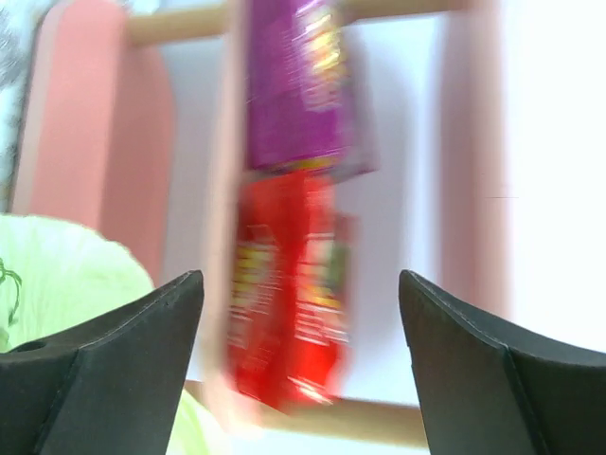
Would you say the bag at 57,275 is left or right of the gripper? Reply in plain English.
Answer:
Left, no doubt.
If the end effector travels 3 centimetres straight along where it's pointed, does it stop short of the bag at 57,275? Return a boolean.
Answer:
false
